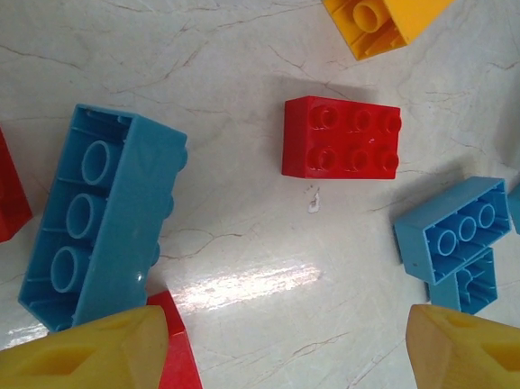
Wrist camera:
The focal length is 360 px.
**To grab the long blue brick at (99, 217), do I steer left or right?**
Left, that's it.

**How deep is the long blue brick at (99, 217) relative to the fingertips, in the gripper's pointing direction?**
2 centimetres along the approach axis.

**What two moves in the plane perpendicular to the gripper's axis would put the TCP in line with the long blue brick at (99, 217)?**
Move the gripper 5 centimetres to the left and 2 centimetres up.

